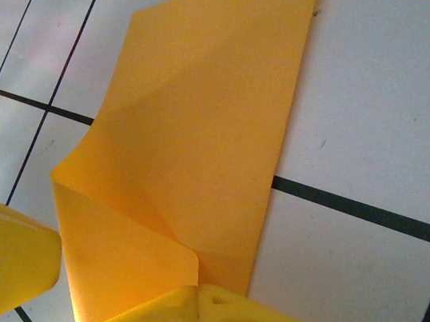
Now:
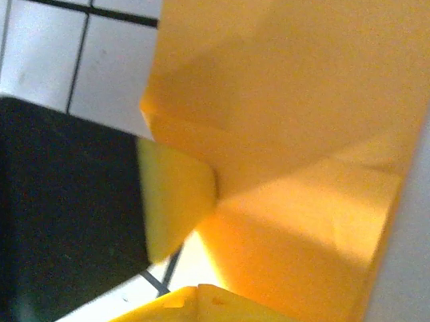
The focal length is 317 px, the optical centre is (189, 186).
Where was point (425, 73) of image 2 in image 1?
[270, 172]
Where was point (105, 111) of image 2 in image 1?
[44, 192]
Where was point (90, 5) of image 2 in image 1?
[49, 105]
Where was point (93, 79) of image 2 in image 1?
[40, 164]
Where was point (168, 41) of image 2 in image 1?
[101, 138]
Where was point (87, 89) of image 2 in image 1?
[33, 172]
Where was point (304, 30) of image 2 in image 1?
[195, 136]
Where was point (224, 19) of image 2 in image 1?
[142, 124]
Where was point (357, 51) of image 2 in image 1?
[228, 154]
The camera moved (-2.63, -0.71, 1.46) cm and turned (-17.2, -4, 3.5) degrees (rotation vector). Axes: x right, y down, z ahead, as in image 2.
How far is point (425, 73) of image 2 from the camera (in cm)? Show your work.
Match in image 1: (270, 172)
Lens distortion: small
Without the rotation = (270, 172) rotated by (17.2, 4, -3.5) degrees = (296, 65)
Parallax in x = 296 - 425 = -129 px
Pixels from centre = 296 - 189 = 107 px
Depth = (focal length * move right - pixels from centre * move ahead) / parallax = (317 * (-2.63) - 107 * 1.46) / (-129) = (-833.71 - 156.22) / (-129) = -989.93 / (-129) = 7.7 cm
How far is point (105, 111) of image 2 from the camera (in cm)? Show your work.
Match in image 1: (44, 192)
Lens distortion: small
Without the rotation = (44, 192) rotated by (17.2, 4, -3.5) degrees = (63, 104)
Parallax in x = 63 - 105 = -42 px
Pixels from centre = 63 - 189 = -126 px
Depth = (focal length * move right - pixels from centre * move ahead) / parallax = (317 * (-2.63) - (-126) * 1.46) / (-42) = (-833.71 - (-183.96)) / (-42) = -649.75 / (-42) = 15.5 cm
